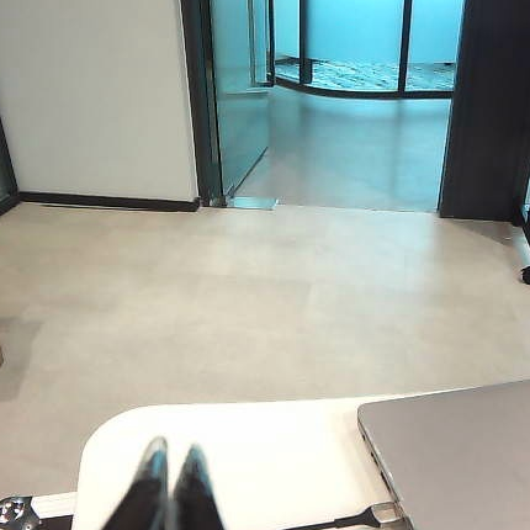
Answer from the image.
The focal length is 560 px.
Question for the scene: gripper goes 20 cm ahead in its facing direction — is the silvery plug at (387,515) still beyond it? No
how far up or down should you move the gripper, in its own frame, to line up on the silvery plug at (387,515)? It's 22.9 cm down.
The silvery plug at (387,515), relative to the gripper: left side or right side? Right, as far as I can tell.
